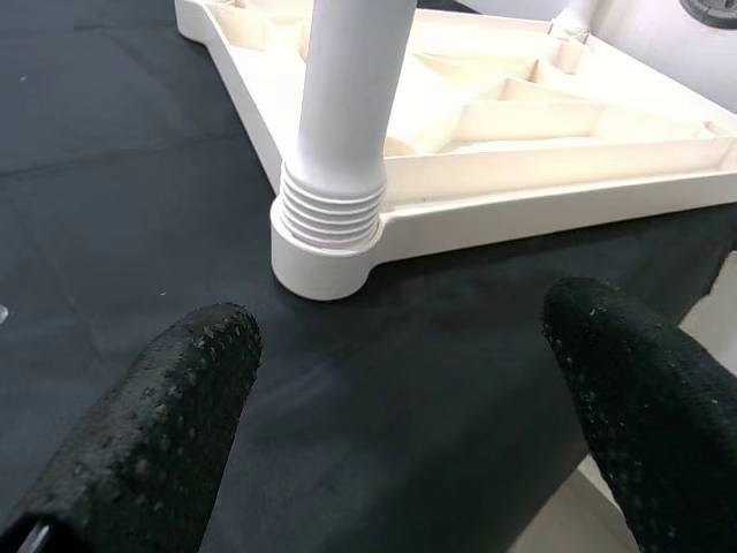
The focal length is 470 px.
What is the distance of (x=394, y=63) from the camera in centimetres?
16.0

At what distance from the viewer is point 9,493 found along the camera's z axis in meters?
0.145

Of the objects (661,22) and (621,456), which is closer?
(621,456)

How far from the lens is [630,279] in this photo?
0.944 ft

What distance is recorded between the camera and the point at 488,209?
25.5 cm

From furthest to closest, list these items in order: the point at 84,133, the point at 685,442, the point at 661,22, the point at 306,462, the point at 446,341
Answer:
the point at 661,22, the point at 84,133, the point at 446,341, the point at 306,462, the point at 685,442

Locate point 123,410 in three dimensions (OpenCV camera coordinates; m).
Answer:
(-0.033, 0.018, 0.061)

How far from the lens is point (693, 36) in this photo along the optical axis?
0.554 meters

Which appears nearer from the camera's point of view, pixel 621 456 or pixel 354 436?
pixel 621 456

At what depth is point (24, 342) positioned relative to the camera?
179mm

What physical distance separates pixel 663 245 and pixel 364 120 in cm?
25.3

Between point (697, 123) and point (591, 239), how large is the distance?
27.7 cm

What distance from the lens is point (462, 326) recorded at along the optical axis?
0.231 m

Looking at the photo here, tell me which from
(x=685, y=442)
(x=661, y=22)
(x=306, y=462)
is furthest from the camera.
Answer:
(x=661, y=22)

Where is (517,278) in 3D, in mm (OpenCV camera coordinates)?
(80, 3, 263)

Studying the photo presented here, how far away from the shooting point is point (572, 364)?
9.0 centimetres

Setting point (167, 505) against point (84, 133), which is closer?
point (167, 505)

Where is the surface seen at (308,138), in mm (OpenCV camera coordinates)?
(-25, -51, 180)

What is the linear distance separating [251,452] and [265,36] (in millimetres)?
345

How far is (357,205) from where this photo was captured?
7.60 inches

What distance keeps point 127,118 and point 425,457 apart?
0.883 feet

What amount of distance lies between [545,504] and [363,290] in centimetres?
12.5

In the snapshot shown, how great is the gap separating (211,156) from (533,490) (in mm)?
249
